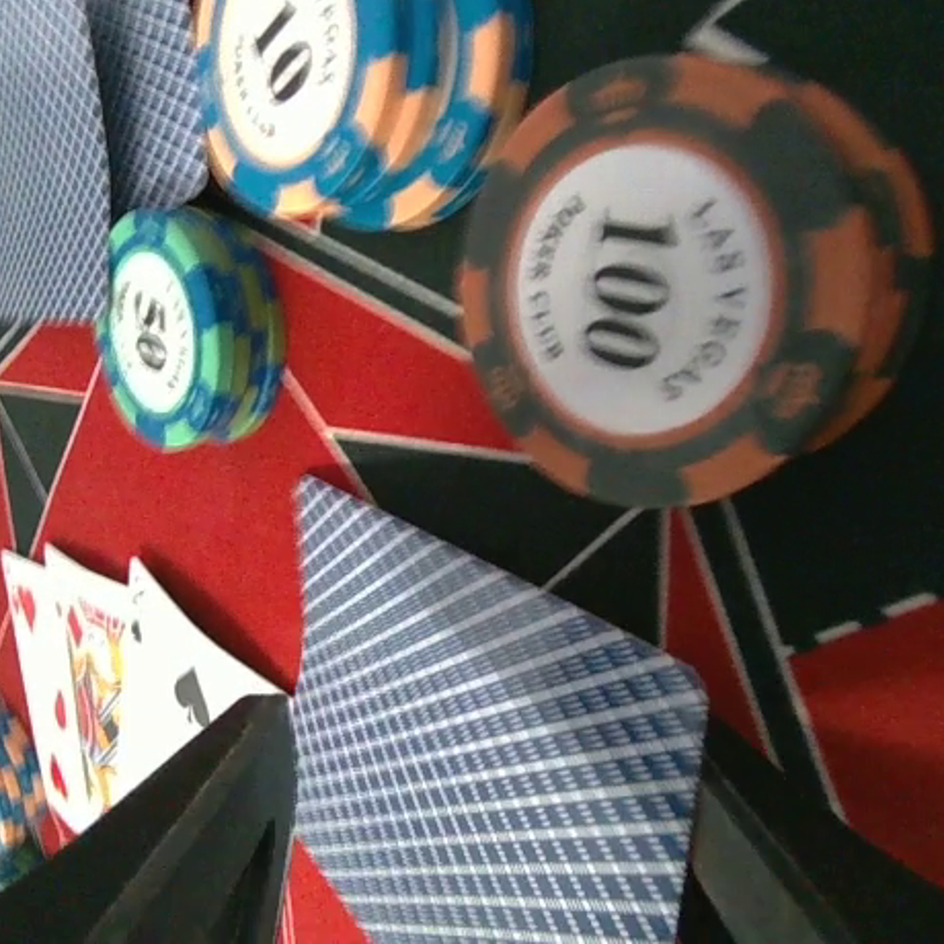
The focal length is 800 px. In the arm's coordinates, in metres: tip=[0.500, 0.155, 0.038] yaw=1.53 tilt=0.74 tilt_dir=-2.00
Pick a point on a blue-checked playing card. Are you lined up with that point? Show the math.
Blue-checked playing card: pixel (499, 748)
Spot straight below the gripper: (502, 717)
Gap right in the image ~ -0.001 m
Gap up in the image ~ -0.004 m
Image right, in the arm's axes = (cos(yaw), sin(yaw)) = (cos(1.53), sin(1.53)) = (0.041, 0.999)
Image up, in the arm's axes = (-sin(yaw), cos(yaw)) = (-0.999, 0.041)
Move = gap right * image right + gap up * image up = -0.001 * (0.041, 0.999) + (-0.004) * (-0.999, 0.041) = (0.004, -0.001) m
Goal = tip + move = (0.500, 0.155) + (0.004, -0.001) = (0.504, 0.154) m
Length of the move = sqrt(0.004**2 + (-0.001)**2) = 0.004 m
Lined up (within 0.02 m)? 0.004 < 0.02, so yes
